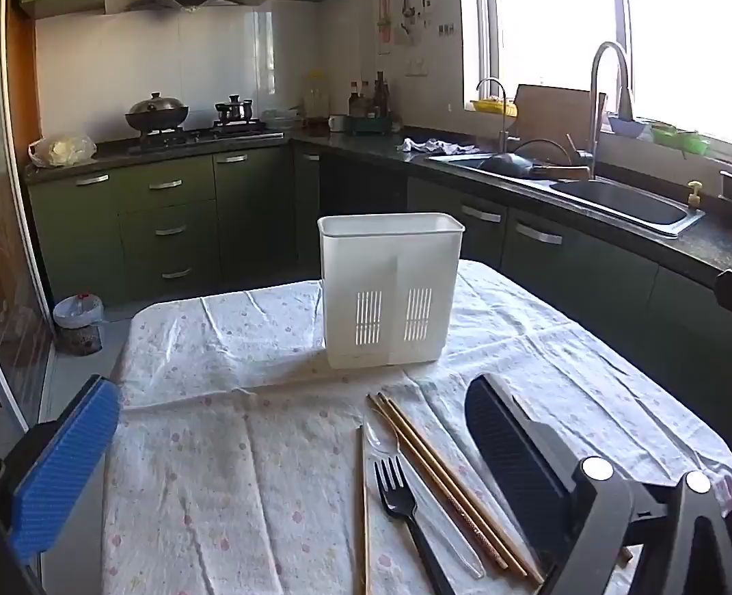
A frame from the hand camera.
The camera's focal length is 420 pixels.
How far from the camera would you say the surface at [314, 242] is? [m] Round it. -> The depth is 1.99 m.
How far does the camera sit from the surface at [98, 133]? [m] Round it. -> About 1.80 m.
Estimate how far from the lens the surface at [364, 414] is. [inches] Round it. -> About 16 in from the camera.
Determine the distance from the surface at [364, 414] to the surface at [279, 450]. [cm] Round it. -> Around 9 cm, point to point.
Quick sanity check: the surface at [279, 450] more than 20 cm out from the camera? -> yes
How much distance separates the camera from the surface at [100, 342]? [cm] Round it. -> 157 cm from the camera.
